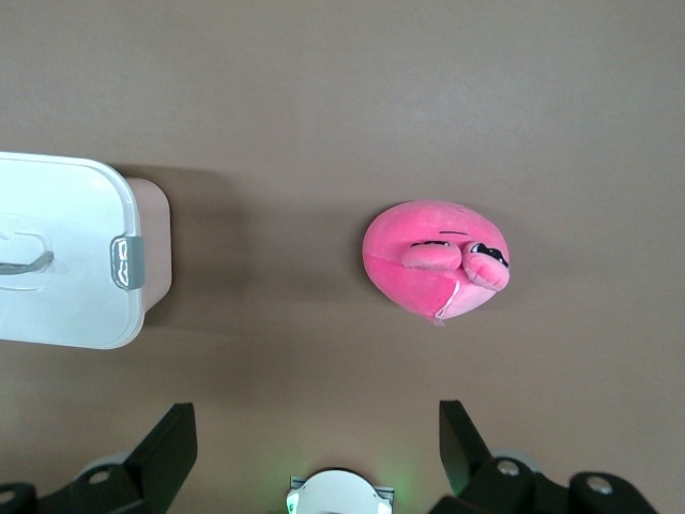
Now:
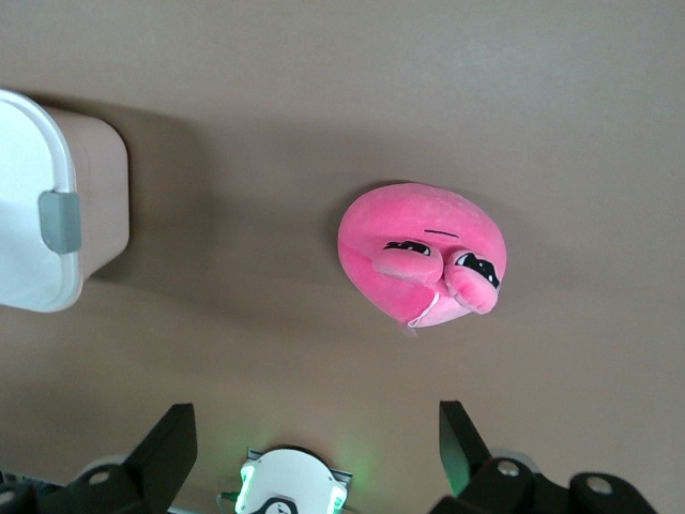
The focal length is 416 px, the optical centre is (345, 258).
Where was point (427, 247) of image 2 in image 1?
[445, 242]
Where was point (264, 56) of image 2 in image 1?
[284, 112]
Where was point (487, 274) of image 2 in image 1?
[497, 257]
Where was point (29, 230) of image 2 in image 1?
[100, 274]
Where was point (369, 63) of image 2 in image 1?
[371, 109]
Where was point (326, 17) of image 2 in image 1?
[333, 77]
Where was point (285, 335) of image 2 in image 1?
[319, 356]
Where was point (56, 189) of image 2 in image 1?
[125, 234]
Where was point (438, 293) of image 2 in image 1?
[458, 282]
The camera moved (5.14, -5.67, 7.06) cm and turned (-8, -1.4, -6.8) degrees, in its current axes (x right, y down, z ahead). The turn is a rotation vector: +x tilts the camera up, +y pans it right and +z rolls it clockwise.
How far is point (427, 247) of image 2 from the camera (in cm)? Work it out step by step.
Match in image 1: (445, 242)
Lens distortion: small
Corrected for the turn = (445, 242) rotated by (8, 1.4, 6.8) degrees = (462, 196)
Shift in y = 196 - 247 = -51 px
Pixels from centre = 196 - 258 = -62 px
Depth = (focal length * move down - pixels from centre * move ahead) / shift = (416 * (-5.67) - (-62) * 7.06) / (-51) = (-2358.72 - (-437.72)) / (-51) = -1921 / (-51) = 37.7 cm
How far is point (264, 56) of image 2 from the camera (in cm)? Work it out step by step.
Match in image 1: (284, 112)
Lens distortion: small
Corrected for the turn = (284, 112) rotated by (8, 1.4, 6.8) degrees = (313, 37)
Shift in x = 313 - 264 = 49 px
Pixels from centre = 313 - 345 = -32 px
Depth = (focal length * move right - pixels from centre * move ahead) / shift = (416 * 5.14 - (-32) * 7.06) / 49 = (2138.24 - (-225.92)) / 49 = 2364.16 / 49 = 48.2 cm
